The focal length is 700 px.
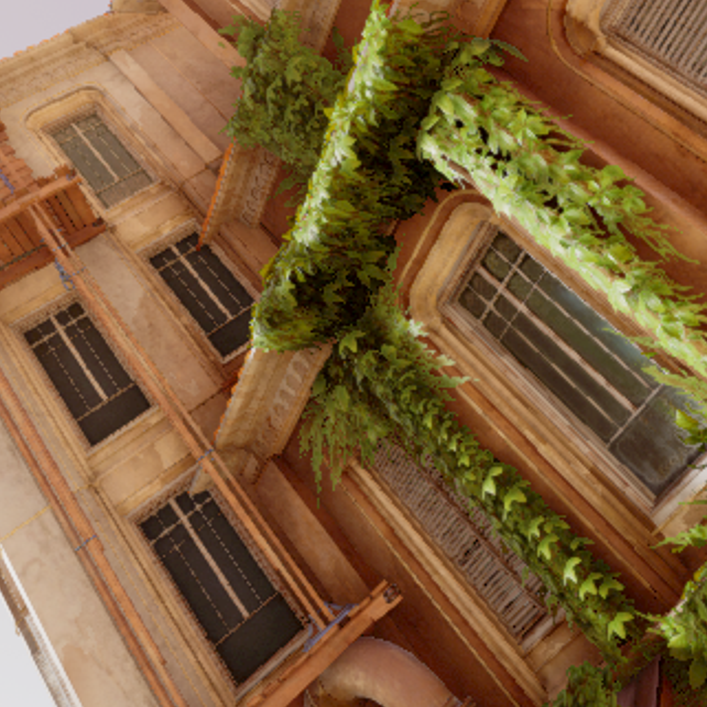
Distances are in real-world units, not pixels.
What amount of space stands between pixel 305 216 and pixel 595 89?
2.90m

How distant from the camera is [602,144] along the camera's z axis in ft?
16.1

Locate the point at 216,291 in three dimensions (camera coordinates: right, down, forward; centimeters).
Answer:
(-227, -111, 1195)

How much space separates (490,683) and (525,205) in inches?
195

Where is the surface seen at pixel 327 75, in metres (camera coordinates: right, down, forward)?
(-0.37, -3.89, 9.39)

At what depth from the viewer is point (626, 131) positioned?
4.85 meters

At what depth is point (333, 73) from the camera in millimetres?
9409

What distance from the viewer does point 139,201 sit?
1261cm

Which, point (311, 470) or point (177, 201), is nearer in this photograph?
point (311, 470)

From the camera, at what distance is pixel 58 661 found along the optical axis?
9180 mm

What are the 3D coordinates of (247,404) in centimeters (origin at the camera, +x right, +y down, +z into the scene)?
(-122, 53, 848)

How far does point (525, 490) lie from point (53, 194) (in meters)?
8.33

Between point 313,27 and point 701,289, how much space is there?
7.27 meters

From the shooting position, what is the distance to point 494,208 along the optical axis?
530 cm

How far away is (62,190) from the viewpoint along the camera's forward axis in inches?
426

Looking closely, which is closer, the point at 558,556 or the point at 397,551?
the point at 558,556

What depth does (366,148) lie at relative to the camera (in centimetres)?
587

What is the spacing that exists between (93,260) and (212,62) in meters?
5.07

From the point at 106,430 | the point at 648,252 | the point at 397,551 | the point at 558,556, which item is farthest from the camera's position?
the point at 106,430

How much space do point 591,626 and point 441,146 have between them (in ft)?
13.5

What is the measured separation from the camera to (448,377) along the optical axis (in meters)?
6.68

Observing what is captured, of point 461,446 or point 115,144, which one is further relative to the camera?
point 115,144

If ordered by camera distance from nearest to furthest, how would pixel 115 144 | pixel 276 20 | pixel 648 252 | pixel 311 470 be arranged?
1. pixel 648 252
2. pixel 311 470
3. pixel 276 20
4. pixel 115 144
